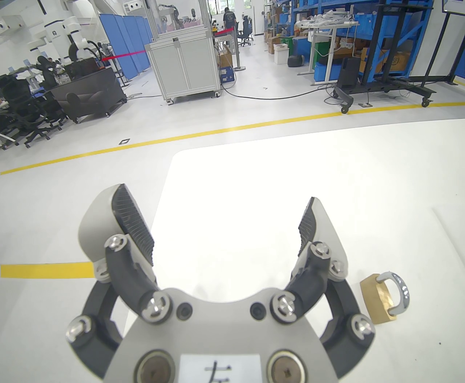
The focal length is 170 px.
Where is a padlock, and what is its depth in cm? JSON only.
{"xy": [376, 297], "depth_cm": 18.2}
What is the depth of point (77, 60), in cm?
276.7
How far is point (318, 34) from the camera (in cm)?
233.8
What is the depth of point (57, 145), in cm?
271.9
